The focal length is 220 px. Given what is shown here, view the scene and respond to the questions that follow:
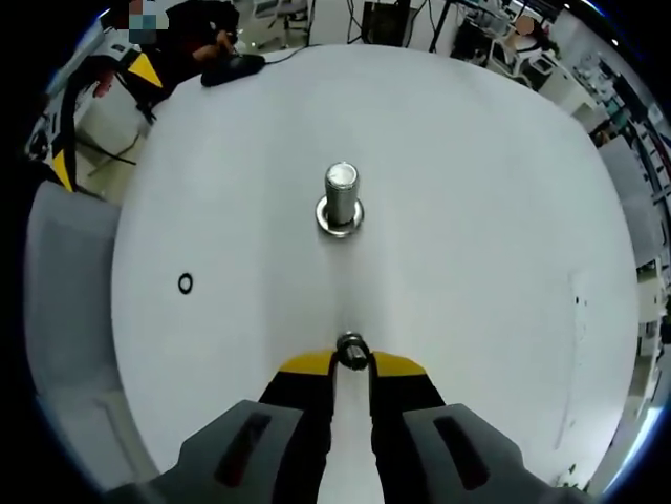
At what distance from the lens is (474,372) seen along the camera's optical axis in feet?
0.480

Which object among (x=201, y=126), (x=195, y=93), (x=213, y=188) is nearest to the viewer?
(x=213, y=188)

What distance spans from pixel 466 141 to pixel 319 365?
26.2cm

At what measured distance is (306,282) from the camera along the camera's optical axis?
0.529 feet

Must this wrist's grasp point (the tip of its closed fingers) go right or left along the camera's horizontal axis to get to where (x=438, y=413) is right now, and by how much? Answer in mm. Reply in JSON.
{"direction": "right", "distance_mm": 27}

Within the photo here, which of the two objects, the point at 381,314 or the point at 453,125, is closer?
the point at 381,314

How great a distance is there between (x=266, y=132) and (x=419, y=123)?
0.165 meters

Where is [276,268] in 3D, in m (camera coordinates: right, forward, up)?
(-0.050, 0.163, -0.008)

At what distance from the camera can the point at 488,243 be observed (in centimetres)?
17.4

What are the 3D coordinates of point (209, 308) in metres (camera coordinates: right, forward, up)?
(-0.108, 0.154, -0.041)

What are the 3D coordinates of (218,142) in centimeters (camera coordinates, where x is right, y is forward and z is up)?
(-13.6, 19.3, 12.6)

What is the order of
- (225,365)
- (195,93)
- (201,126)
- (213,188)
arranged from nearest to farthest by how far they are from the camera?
(225,365) → (213,188) → (201,126) → (195,93)

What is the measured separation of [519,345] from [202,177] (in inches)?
13.85

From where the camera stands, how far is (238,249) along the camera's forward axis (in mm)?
166

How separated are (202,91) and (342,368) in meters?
0.407

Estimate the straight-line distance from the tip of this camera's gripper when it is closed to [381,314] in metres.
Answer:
0.045

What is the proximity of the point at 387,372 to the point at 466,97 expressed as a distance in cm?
35.9

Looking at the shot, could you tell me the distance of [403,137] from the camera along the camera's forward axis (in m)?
0.198

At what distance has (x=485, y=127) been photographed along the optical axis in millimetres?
214

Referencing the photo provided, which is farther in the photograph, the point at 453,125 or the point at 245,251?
the point at 453,125

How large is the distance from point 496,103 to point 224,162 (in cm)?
40.5

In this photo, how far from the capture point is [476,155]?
0.652 feet

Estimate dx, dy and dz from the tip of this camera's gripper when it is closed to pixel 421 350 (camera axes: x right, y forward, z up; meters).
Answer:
(0.056, 0.026, -0.008)

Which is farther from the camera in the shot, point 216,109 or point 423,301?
point 216,109

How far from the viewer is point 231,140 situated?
19.3cm

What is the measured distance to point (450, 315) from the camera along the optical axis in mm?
158

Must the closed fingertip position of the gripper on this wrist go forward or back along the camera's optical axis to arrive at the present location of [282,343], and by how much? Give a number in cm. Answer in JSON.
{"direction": "forward", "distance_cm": 2.5}
